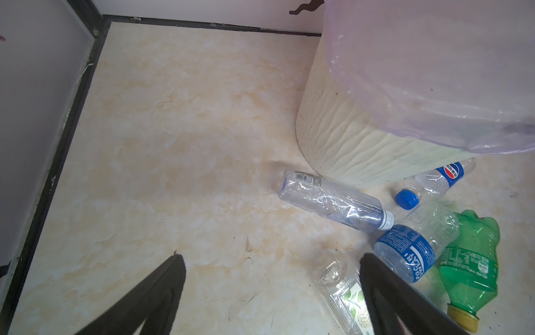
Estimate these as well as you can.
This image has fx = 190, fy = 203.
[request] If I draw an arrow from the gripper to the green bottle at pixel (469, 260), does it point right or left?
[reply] right
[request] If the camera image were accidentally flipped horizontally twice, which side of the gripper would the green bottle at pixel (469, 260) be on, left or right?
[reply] right
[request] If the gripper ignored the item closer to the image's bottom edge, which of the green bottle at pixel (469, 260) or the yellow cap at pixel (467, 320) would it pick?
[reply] the green bottle
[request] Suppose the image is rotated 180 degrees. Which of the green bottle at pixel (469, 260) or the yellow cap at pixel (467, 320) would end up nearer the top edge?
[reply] the yellow cap
